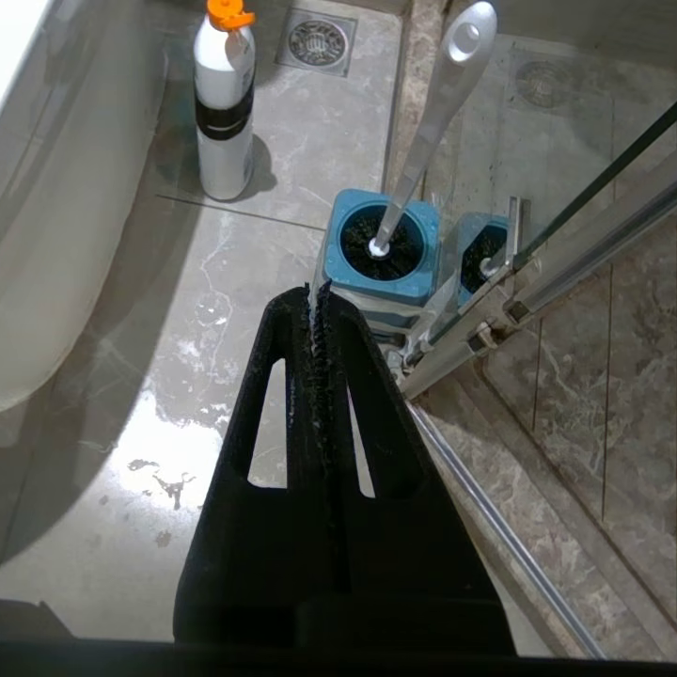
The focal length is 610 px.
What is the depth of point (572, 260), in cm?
31.4
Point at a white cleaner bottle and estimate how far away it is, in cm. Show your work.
Location: (225, 103)
Endpoints: (195, 100), (254, 100)
Size in the image = 254 − 195 = 59 px
Actual size ≈ 5.9 cm
Distance from the camera = focal length × actual size / size in the image = 610 × 5.9 / 59 = 61.0 cm
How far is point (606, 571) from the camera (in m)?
0.617
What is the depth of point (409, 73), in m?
0.778
